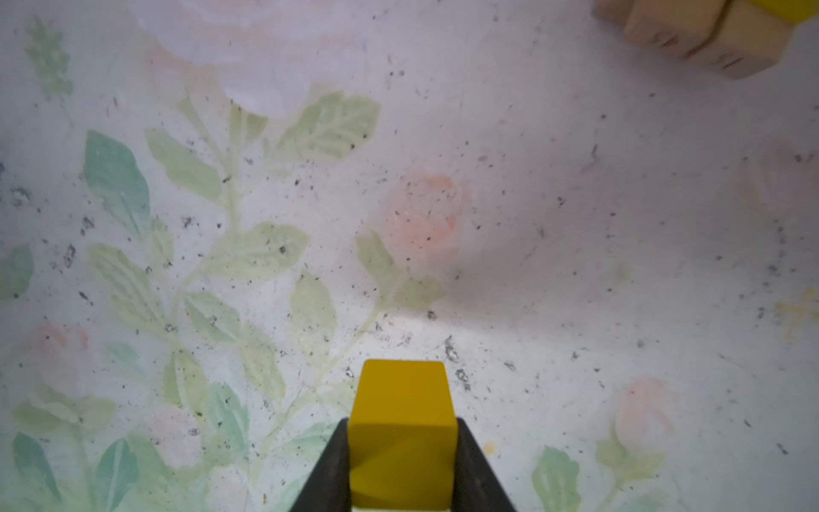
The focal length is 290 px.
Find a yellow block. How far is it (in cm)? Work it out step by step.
Location: (402, 427)
Edges: (347, 433), (457, 436)
Size in the image = sqrt((457 - 347)^2 + (436 - 433)^2) = 110 px
Real size: about 3.0 cm
Depth = focal length * real size / size in the image = 290 * 3.0 / 110 = 7.9 cm
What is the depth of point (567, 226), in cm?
14.5
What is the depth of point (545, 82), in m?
0.135
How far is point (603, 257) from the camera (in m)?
0.147
